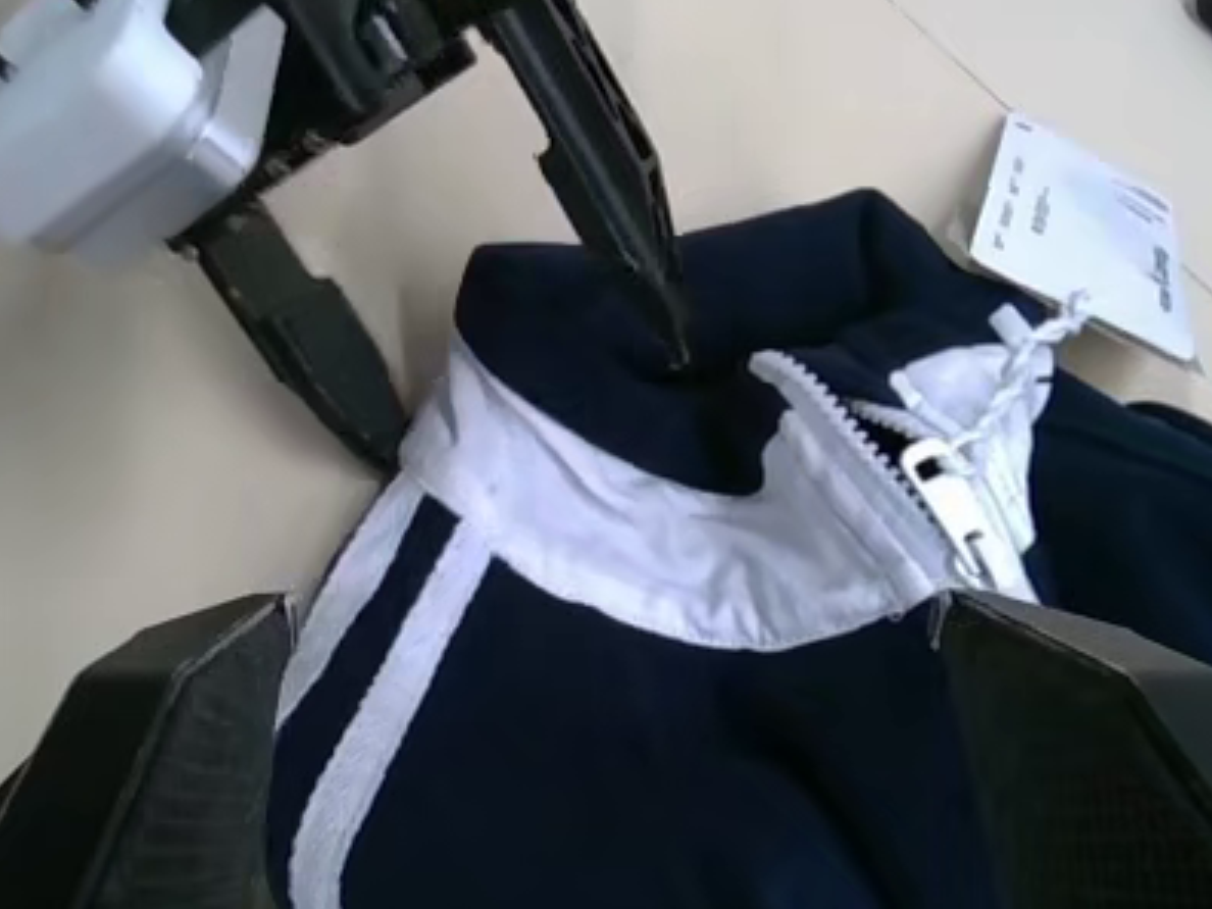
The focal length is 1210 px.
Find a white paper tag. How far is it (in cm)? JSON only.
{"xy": [1069, 224], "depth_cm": 32.8}
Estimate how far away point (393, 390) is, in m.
0.266
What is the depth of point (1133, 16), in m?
0.404
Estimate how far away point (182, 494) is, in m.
0.261
